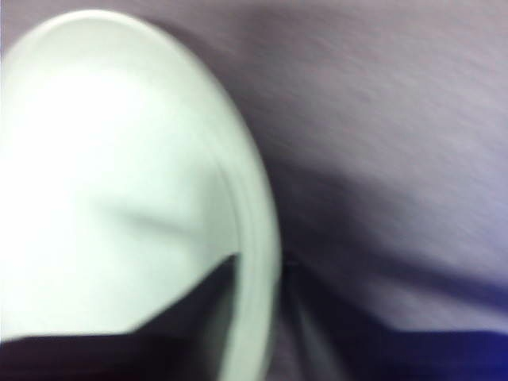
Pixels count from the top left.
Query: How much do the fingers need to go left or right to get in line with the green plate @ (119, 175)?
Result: 6.6cm to the left
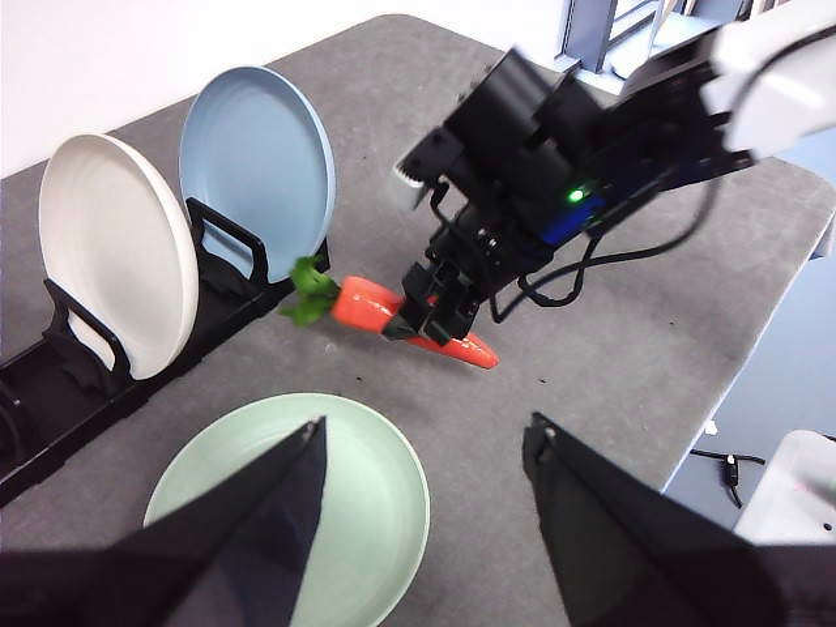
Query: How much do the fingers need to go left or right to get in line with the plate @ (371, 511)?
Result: 4.2cm to the left
